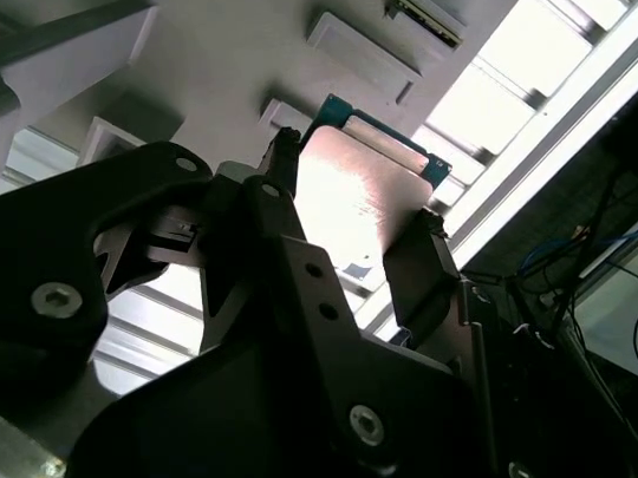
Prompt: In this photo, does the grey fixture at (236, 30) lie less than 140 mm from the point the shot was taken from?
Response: no

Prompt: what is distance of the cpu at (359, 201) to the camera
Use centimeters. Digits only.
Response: 14.5

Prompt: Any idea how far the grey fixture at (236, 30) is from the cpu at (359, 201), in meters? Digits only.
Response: 0.129

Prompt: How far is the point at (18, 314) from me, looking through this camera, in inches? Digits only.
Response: 2.4

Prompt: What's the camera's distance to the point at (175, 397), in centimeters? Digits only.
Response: 6.3

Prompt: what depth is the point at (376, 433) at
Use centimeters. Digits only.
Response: 6.3

